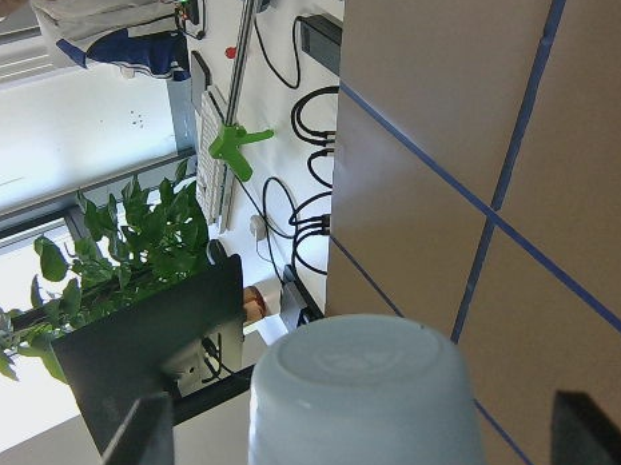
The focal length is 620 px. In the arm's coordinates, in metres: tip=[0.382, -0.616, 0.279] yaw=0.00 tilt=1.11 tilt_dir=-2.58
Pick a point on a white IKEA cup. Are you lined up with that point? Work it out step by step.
White IKEA cup: pixel (365, 412)
Where the gripper would land if lowered straight down: (358, 408)
Gap right in the picture ≈ 0.010 m
Gap up in the picture ≈ 0.015 m
Picture right, in the arm's axes = (cos(yaw), sin(yaw)) = (cos(0.00), sin(0.00)) = (1.000, 0.000)
Picture up, in the arm's axes = (-sin(yaw), cos(yaw)) = (0.000, 1.000)
Move = gap right × picture right + gap up × picture up = 0.010 × (1.000, 0.000) + 0.015 × (0.000, 1.000) = (0.010, 0.015) m
New position = tip + move = (0.382, -0.616) + (0.010, 0.015) = (0.392, -0.601) m
Length of the move = √(0.010² + 0.015²) = 0.018 m
Lined up (within 0.02 m)? 0.018 < 0.02, so yes
